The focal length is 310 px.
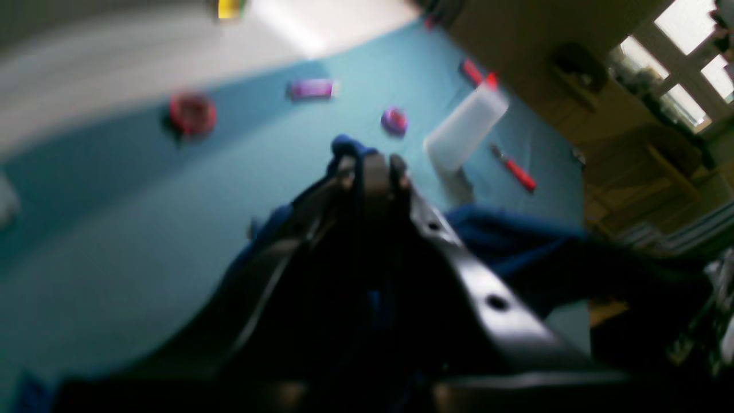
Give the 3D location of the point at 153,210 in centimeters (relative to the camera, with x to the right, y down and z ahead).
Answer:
(-20.0, 0.1, 28.3)

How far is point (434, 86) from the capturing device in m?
0.732

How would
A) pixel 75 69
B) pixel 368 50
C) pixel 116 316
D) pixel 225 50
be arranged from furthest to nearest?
pixel 368 50 > pixel 225 50 > pixel 75 69 > pixel 116 316

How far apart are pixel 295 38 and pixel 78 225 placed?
0.454m

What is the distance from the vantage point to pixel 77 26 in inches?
13.82

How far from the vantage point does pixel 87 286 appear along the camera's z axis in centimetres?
23.2

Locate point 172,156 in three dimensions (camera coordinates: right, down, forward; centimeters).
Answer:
(-20.7, -5.5, 32.1)

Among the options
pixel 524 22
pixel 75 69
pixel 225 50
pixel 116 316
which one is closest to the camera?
pixel 116 316

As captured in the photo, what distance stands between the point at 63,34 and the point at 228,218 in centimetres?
28.5

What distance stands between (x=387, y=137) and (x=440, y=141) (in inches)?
3.98

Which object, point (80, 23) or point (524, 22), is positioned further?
point (524, 22)

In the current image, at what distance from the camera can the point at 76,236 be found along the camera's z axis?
0.246 metres

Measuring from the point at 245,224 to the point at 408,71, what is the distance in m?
0.549

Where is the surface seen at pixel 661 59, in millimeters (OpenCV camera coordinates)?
(1442, -750, 1530)

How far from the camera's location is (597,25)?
132.5 centimetres

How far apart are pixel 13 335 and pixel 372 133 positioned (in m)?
0.441

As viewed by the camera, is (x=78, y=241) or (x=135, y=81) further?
(x=135, y=81)

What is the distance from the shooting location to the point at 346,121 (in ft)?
1.617

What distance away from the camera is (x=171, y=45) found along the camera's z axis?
1.330ft

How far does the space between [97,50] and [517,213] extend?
0.669m

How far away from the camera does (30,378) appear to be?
0.634 feet

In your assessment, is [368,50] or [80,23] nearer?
[80,23]

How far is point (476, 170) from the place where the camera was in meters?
0.614
